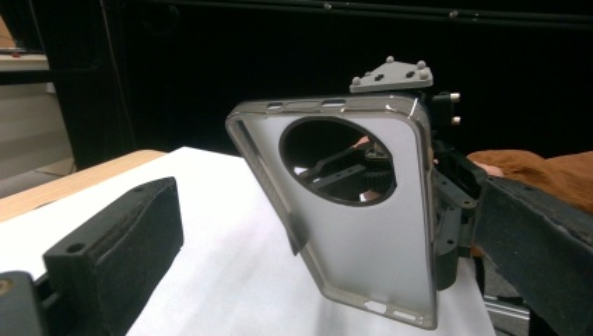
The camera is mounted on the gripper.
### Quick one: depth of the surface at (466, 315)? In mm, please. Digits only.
267

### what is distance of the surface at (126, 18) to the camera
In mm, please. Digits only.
1283

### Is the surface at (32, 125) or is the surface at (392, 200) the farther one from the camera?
surface at (32, 125)

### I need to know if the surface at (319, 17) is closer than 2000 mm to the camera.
Yep

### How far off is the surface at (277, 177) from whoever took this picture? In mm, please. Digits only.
156

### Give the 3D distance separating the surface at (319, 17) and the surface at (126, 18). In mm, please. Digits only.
824

